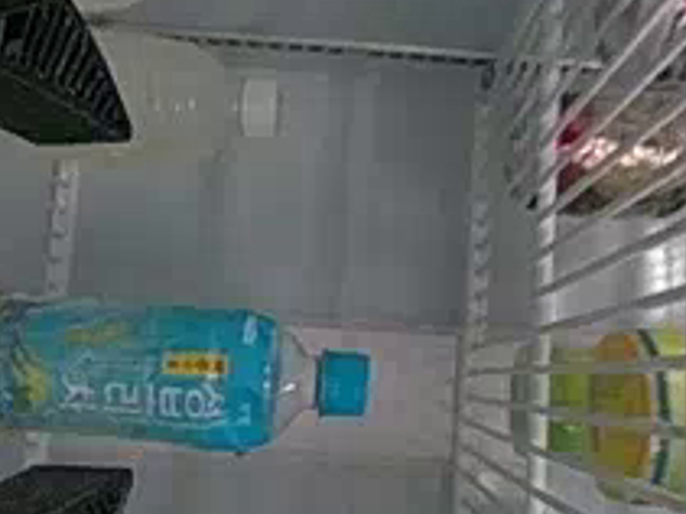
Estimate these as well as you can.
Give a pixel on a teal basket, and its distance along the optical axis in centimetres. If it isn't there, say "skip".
skip
i need the depth for the blue-capped bottle seen at (138, 378)
Give it in centimetres. Number only. If it isn't there, say "skip".
30.5
